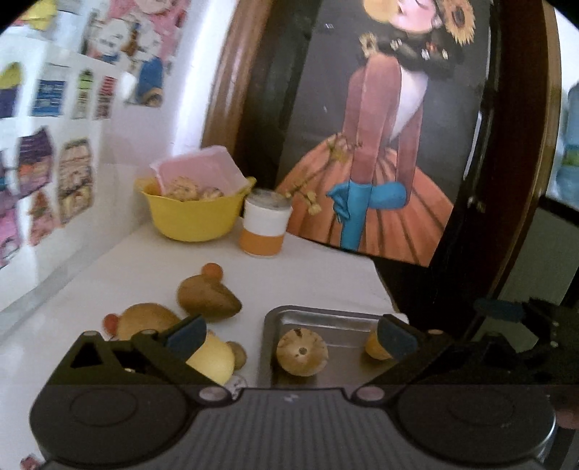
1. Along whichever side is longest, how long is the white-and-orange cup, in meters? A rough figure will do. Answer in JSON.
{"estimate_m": 0.12}
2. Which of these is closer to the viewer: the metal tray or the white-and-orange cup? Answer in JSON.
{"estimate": "metal tray"}
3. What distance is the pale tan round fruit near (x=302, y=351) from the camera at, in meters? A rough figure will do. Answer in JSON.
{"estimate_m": 0.24}
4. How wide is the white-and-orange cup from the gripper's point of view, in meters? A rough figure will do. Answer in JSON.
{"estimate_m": 0.08}
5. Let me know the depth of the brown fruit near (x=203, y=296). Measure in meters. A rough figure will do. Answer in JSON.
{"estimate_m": 0.28}
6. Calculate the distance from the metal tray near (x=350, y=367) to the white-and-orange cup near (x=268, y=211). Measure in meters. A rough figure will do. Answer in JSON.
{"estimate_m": 0.27}
